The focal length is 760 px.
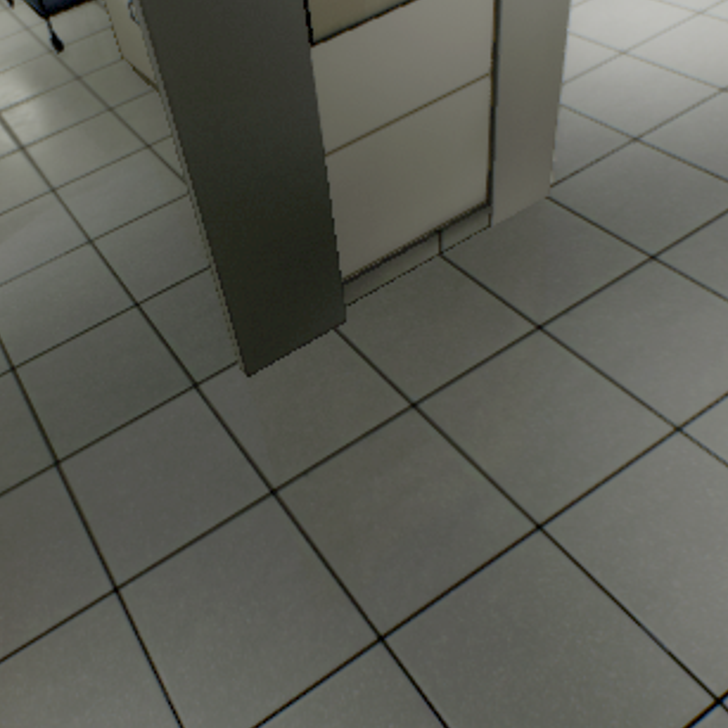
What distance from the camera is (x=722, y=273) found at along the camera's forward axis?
2.62 metres

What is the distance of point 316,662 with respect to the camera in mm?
1869

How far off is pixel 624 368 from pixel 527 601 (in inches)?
31.7

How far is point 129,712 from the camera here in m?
1.81

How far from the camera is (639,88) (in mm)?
3389

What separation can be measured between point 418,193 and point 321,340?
23.2 inches

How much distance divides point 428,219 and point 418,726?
158cm

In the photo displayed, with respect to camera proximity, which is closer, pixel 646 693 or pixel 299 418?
pixel 646 693

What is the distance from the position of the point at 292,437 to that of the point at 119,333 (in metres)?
0.82

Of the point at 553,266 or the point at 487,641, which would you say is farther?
the point at 553,266

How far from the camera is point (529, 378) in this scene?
94.3 inches

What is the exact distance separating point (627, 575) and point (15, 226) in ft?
8.83

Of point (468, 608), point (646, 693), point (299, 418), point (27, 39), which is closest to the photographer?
point (646, 693)

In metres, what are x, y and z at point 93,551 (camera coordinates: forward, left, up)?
(2.09, 0.77, -0.52)

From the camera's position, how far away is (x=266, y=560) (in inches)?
80.5

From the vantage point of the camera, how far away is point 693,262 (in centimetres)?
267

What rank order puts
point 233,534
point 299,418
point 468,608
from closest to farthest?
point 468,608 < point 233,534 < point 299,418

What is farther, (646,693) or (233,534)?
(233,534)

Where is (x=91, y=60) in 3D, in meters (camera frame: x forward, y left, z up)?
(4.17, 1.62, 1.80)

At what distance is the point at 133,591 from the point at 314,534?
1.65ft

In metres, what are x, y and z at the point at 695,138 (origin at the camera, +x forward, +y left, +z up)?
(3.12, -1.25, 0.89)

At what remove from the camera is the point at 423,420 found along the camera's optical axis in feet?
7.59

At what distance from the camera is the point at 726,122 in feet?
10.4
